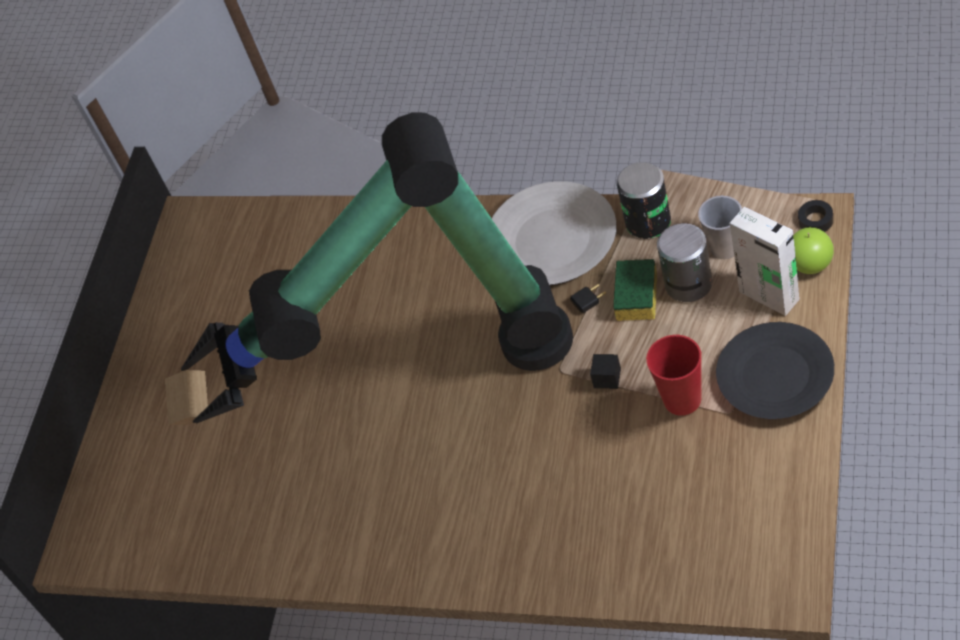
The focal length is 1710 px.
- the depth at the cup at (677, 372)?
1. 82 centimetres 2. 144 centimetres 3. 253 centimetres
- 3. 253 centimetres
- Please report the distance between the lens and the surface at (438, 457).
1. 257 centimetres 2. 120 centimetres
- 1. 257 centimetres
- how far away is the surface at (413, 635) from the camera in this shot
1. 344 centimetres 2. 682 centimetres
- 1. 344 centimetres
- Could you estimate how far the can at (643, 200) is from the camera?
1. 407 centimetres 2. 265 centimetres 3. 173 centimetres
- 2. 265 centimetres
- How far is it from the sponge at (635, 290) over to the cup at (677, 372)?
1. 52 centimetres 2. 91 centimetres 3. 17 centimetres 4. 29 centimetres
- 3. 17 centimetres
- Judging from the image, how far is the can at (643, 200) from the surface at (413, 635)?
1. 120 centimetres 2. 62 centimetres
- 1. 120 centimetres
- camera distance: the sponge at (635, 290) less than the surface at (924, 66)?
1. Yes 2. No
- 1. Yes
- What distance separates the surface at (438, 457) from the surface at (924, 66)?
1. 202 centimetres 2. 111 centimetres 3. 665 centimetres 4. 366 centimetres
- 1. 202 centimetres
